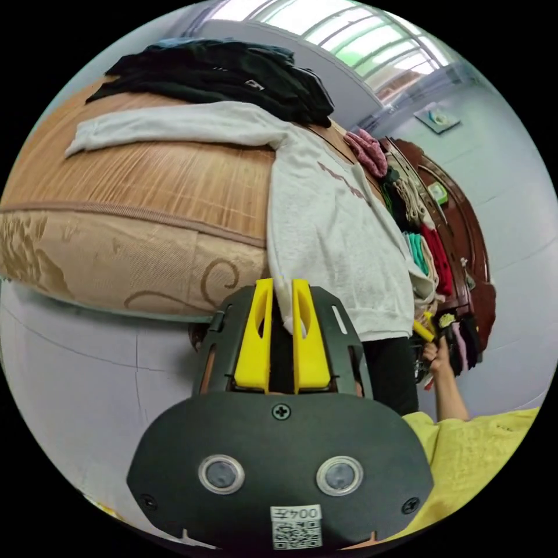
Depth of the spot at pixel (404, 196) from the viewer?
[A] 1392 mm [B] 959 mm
B
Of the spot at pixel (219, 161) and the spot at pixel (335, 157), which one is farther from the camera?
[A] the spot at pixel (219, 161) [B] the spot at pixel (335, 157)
B
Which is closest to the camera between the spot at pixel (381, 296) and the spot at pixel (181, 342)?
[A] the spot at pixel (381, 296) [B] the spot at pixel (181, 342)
A
